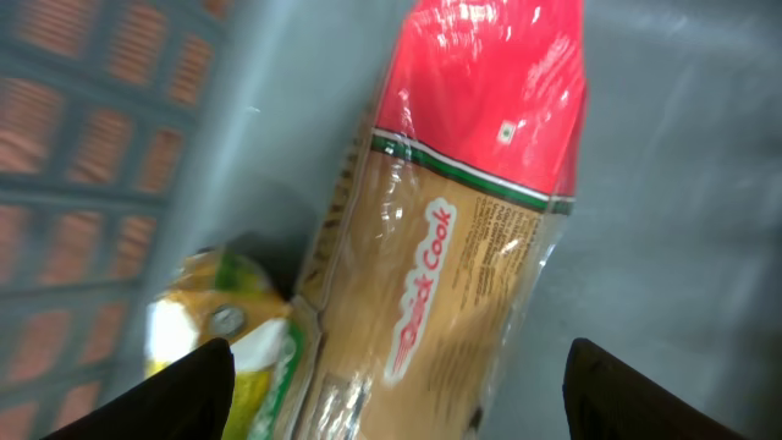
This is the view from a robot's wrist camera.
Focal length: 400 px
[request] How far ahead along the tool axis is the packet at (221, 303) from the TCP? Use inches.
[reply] About 1.1in along the axis.
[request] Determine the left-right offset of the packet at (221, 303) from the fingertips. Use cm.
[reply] 5.3cm left, more or less.
